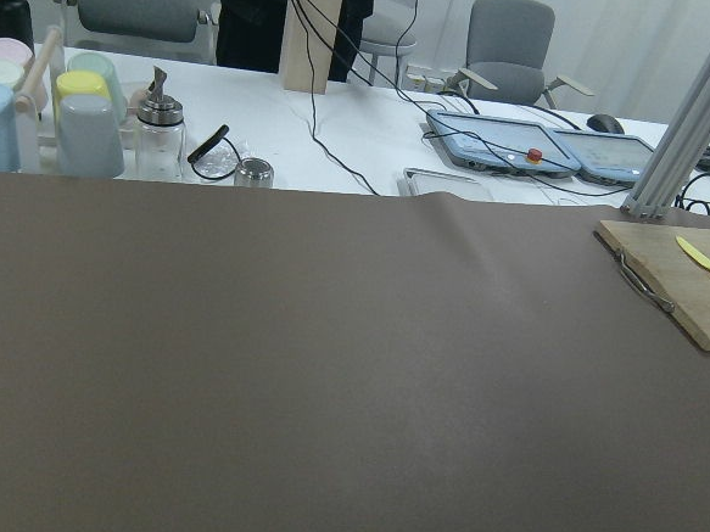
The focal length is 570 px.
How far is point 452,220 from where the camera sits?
0.727 meters

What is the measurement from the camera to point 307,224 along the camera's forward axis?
0.654 metres

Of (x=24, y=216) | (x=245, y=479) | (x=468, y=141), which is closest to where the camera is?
(x=245, y=479)

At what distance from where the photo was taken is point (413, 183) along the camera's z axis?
0.954m

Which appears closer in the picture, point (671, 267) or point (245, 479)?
point (245, 479)

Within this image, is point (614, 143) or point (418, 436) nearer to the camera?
point (418, 436)

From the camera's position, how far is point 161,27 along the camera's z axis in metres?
2.064

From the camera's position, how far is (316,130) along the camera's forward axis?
3.649 ft

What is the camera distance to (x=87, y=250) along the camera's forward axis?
541 mm

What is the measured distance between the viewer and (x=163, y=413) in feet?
1.374

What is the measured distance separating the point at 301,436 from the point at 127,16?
2029 millimetres

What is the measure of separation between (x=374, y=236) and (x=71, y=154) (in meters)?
0.359

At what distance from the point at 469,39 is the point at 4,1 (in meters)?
1.750

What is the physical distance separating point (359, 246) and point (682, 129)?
495 millimetres

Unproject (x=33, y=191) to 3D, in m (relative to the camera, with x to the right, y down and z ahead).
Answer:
(-0.333, -0.077, 0.593)

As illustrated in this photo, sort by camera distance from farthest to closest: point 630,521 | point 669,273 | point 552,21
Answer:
point 552,21 → point 669,273 → point 630,521

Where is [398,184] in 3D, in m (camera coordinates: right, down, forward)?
(0.078, -0.145, 1.007)

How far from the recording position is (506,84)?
227.2 centimetres

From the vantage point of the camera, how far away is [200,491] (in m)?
0.378

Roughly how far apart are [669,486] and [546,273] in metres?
0.284

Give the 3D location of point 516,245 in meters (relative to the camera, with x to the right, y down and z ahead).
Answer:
(0.208, -0.027, 0.723)

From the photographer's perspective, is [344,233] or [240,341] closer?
[240,341]

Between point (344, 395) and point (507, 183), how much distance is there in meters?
0.762
